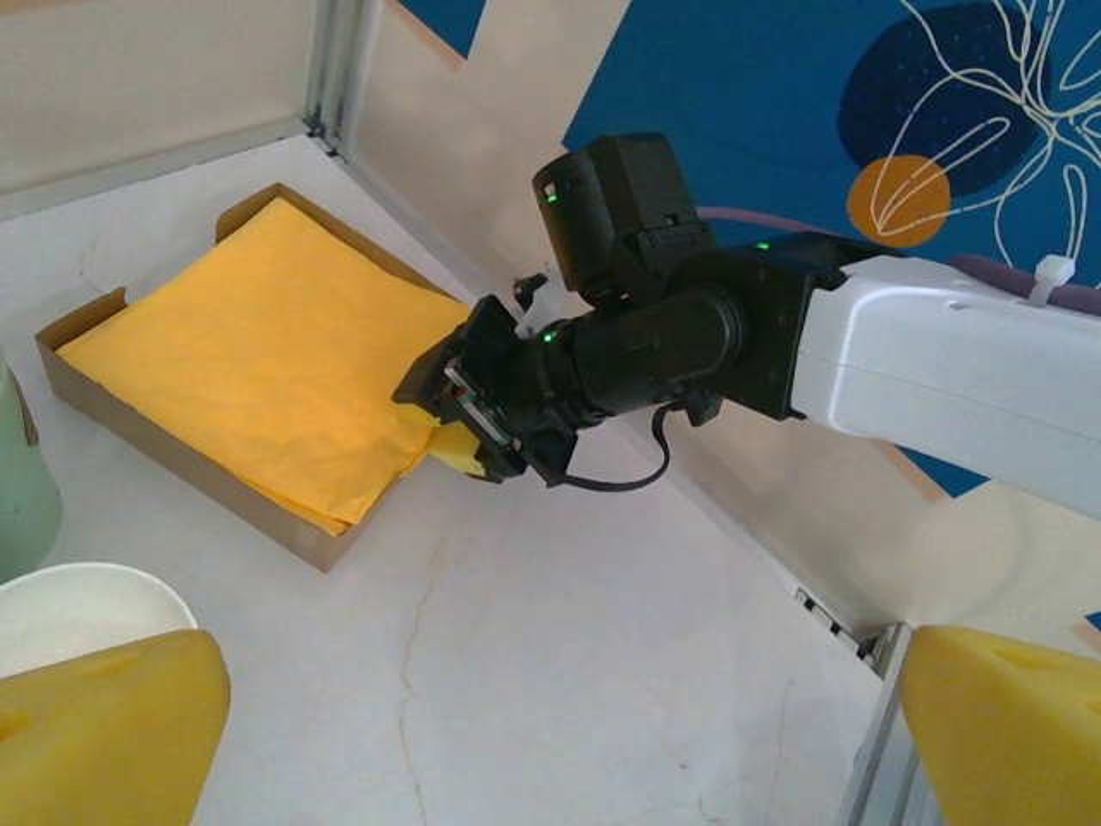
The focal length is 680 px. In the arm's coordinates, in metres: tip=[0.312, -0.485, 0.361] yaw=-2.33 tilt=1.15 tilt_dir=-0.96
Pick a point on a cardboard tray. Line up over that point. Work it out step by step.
Cardboard tray: pixel (74, 388)
Spot straight below the gripper: below the image
Error right in the image ≈ -0.179 m
Error up in the image ≈ 0.223 m
Image right, in the arm's axes = (cos(yaw), sin(yaw)) = (cos(-2.33), sin(-2.33)) = (-0.688, -0.725)
Image up, in the arm's axes = (-sin(yaw), cos(yaw)) = (0.725, -0.688)
Move = error right * image right + error up * image up = -0.179 * (-0.688, -0.725) + 0.223 * (0.725, -0.688) = (0.285, -0.024) m
Goal = tip + move = (0.312, -0.485) + (0.285, -0.024) = (0.597, -0.509) m
Distance to move = sqrt(0.285^2 + (-0.024)^2) = 0.286 m
Lined up already (within 0.02 m)? 0.286 >= 0.02, so no
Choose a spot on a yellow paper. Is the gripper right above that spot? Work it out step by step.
Yellow paper: pixel (269, 357)
Spot straight below the gripper: below the image
Error right in the image ≈ -0.082 m
Error up in the image ≈ 0.272 m
Image right, in the arm's axes = (cos(yaw), sin(yaw)) = (cos(-2.33), sin(-2.33)) = (-0.688, -0.725)
Image up, in the arm's axes = (-sin(yaw), cos(yaw)) = (0.725, -0.688)
Move = error right * image right + error up * image up = -0.082 * (-0.688, -0.725) + 0.272 * (0.725, -0.688) = (0.254, -0.128) m
Goal = tip + move = (0.312, -0.485) + (0.254, -0.128) = (0.566, -0.613) m
Distance to move = sqrt(0.254^2 + (-0.128)^2) = 0.284 m
Lined up (within 0.02 m)? 0.284 >= 0.02, so no
